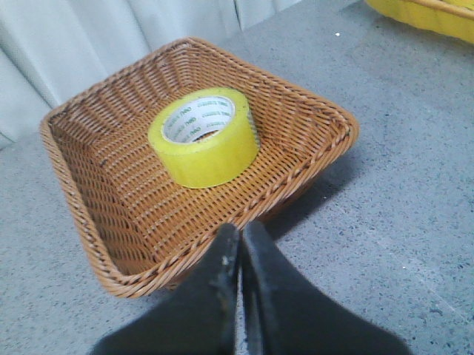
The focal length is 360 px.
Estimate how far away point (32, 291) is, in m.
0.349
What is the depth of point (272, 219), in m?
0.332
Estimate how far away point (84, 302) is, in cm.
32.6
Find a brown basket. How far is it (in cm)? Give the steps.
Pixel: (147, 227)
Opposite edges: (74, 220), (293, 85)
Size in pixels = sqrt((293 - 74)^2 + (220 - 85)^2) = 257 px
Physical size ≈ 23.4 cm
Depth = focal length * physical size / size in pixels = 360 * 23.4 / 257 = 32.8 cm
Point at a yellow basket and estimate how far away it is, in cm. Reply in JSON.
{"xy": [449, 18], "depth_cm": 40.2}
